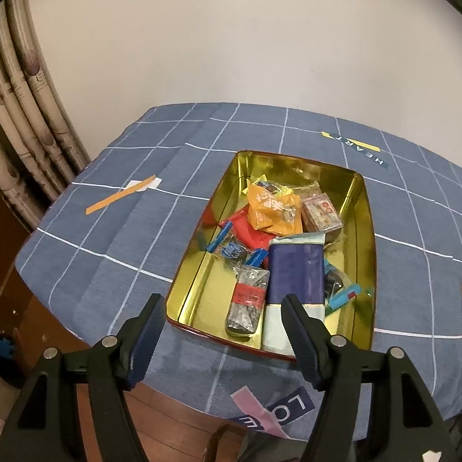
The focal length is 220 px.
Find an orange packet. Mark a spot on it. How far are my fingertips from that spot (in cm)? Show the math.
Where the fingertips would meet: pixel (223, 299), depth ~ 13.1 cm
Orange packet: pixel (273, 214), depth ~ 22.6 cm
Ahead = object depth - fingertip depth = 22.6 - 13.1 = 9.5 cm
Right of the fingertips ~ 5.2 cm
Down from the fingertips ~ -6.4 cm
Straight-line distance = sqrt(ahead**2 + right**2 + down**2) = sqrt(9.5**2 + 5.2**2 + (-6.4)**2) = 12.6 cm
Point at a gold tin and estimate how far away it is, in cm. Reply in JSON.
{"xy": [199, 294], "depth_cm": 22.3}
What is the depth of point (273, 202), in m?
0.23
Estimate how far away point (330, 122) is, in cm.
41.4
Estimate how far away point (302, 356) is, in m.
0.07
